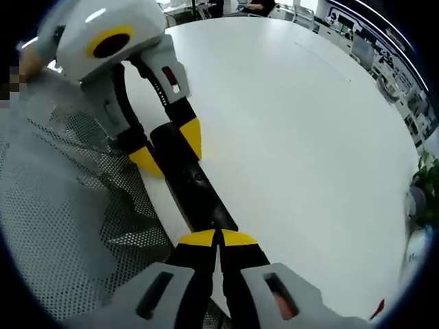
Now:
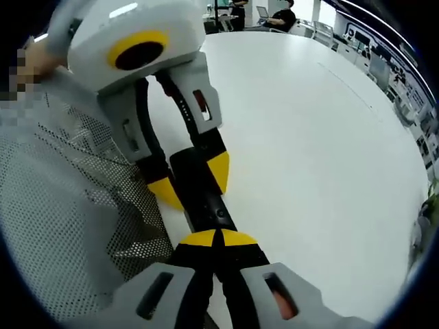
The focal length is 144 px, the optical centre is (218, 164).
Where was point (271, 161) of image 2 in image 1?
[246, 129]
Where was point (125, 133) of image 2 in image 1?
[106, 113]
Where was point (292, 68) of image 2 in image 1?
[268, 48]
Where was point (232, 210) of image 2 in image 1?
[210, 176]
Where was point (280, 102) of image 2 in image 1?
[255, 78]
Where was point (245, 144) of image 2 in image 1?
[220, 116]
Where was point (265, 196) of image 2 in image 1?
[242, 160]
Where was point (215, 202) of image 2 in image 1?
[192, 167]
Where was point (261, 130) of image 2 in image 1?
[235, 103]
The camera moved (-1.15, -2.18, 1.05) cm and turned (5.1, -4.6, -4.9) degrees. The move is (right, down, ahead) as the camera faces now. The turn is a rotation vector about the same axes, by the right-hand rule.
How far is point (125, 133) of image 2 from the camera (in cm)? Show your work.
Match in image 1: (106, 113)
Lens distortion: too large to triangulate
Estimated depth ≈ 9.6 cm
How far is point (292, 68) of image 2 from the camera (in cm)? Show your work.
Match in image 1: (268, 48)
Lens distortion: too large to triangulate
Estimated depth ≈ 28.4 cm
